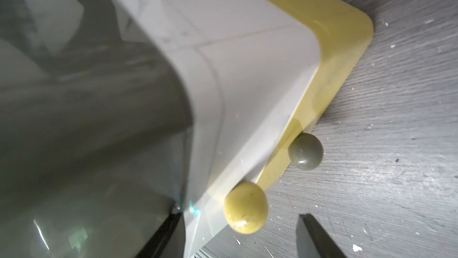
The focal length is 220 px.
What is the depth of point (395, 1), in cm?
13.5
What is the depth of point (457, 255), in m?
0.156
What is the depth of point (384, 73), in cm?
15.2
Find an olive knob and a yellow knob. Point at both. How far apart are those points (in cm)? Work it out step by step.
Olive knob: pixel (305, 152), depth ≈ 17.2 cm
Yellow knob: pixel (246, 208), depth ≈ 13.4 cm
Difference across the image ≈ 5.3 cm
Depth difference = 17.2 - 13.4 = 3.8 cm
Straight-line distance = √(difference across the image² + depth difference²) = √(5.3² + 3.8²) = 6.5 cm
